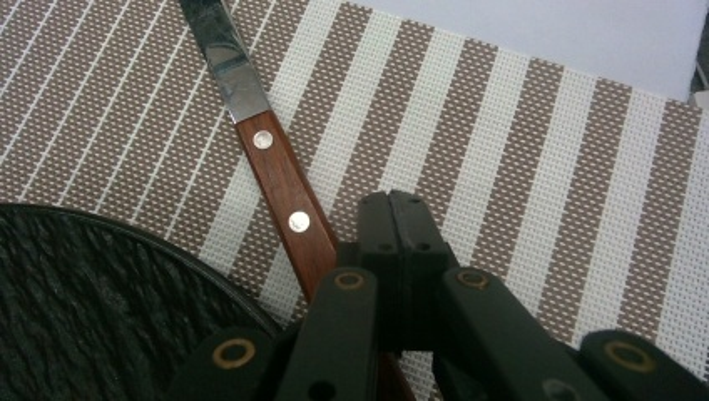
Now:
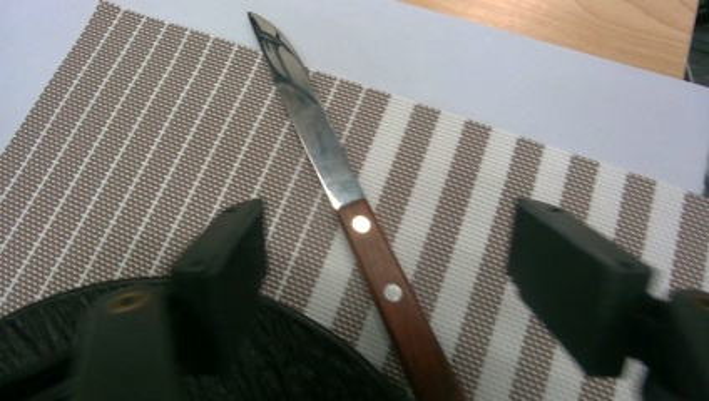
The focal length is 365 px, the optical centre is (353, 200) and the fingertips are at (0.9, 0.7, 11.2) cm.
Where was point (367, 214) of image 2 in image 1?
[271, 129]
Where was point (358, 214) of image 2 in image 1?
[261, 129]
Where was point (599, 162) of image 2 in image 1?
[564, 66]
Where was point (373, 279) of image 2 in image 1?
[276, 207]
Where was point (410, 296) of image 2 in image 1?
[321, 225]
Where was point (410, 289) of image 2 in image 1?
[322, 217]
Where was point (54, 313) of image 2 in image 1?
out of view
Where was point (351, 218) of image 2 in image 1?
[252, 134]
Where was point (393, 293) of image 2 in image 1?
[300, 222]
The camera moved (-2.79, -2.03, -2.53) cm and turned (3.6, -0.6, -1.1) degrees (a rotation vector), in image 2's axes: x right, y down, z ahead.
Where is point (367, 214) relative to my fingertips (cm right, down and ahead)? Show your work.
Same point in image 1: (271, 129)
Lens distortion: small
With the camera's turn undone = (271, 129) rotated by (-3.6, 0.6, 1.1) degrees = (277, 151)
Disparity in x = 277 - 367 = -90 px
Pixels from centre = 277 - 353 = -76 px
Depth = (focal length * move right - pixels from centre * move ahead) / disparity = (365 * (-2.79) - (-76) * (-2.53)) / (-90) = (-1018.35 - 192.28) / (-90) = -1210.63 / (-90) = 13.5 cm
Right of the camera = (x - centre x) * depth / focal length = (367 - 353) * 13.5 / 365 = 0.5 cm
Down from the camera = (y - centre y) * depth / focal length = (214 - 200) * 13.5 / 365 = 0.5 cm
Offset = (right, down, depth) - fingertips = (0.5, 0.5, 13.5) - (0.9, 0.7, 11.2) = (-0.4, -0.2, 2.3) cm
Would closing now pinch that exact spot? no
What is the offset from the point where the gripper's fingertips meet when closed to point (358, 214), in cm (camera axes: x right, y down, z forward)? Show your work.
Same point in image 1: (261, 129)
Lens distortion: small
With the camera's turn undone = (261, 129) rotated by (-3.6, 0.6, 1.1) degrees = (267, 151)
Disparity in x = 267 - 358 = -91 px
Pixels from centre = 267 - 353 = -86 px
Depth = (focal length * move right - pixels from centre * move ahead) / disparity = (365 * (-2.79) - (-86) * (-2.53)) / (-91) = (-1018.35 - 217.58) / (-91) = -1235.93 / (-91) = 13.6 cm
Right of the camera = (x - centre x) * depth / focal length = (358 - 353) * 13.6 / 365 = 0.2 cm
Down from the camera = (y - centre y) * depth / focal length = (214 - 200) * 13.6 / 365 = 0.5 cm
Offset = (right, down, depth) - fingertips = (0.2, 0.5, 13.6) - (0.9, 0.7, 11.2) = (-0.7, -0.2, 2.4) cm
Would closing now pinch that exact spot? no
